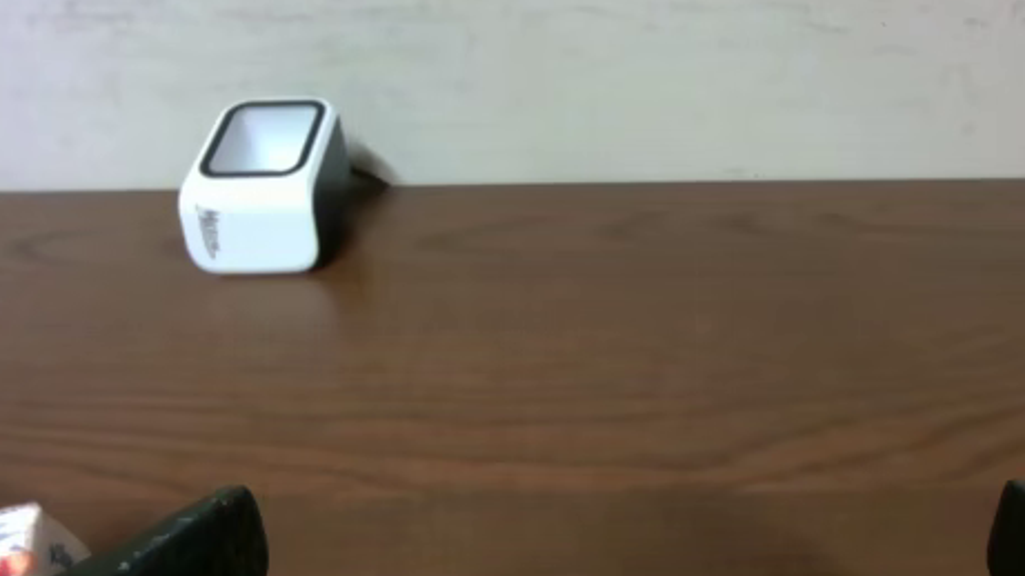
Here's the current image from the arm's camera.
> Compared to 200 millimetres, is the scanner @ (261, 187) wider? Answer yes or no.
no
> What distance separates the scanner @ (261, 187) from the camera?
Seen from the camera, the scanner @ (261, 187) lies at a depth of 456 millimetres.
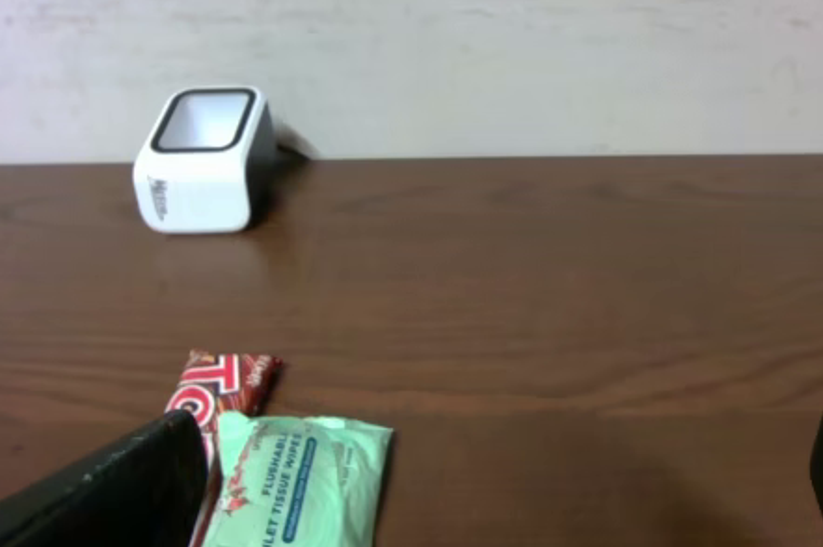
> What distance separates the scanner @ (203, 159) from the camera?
Seen from the camera, the scanner @ (203, 159) lies at a depth of 457 millimetres.
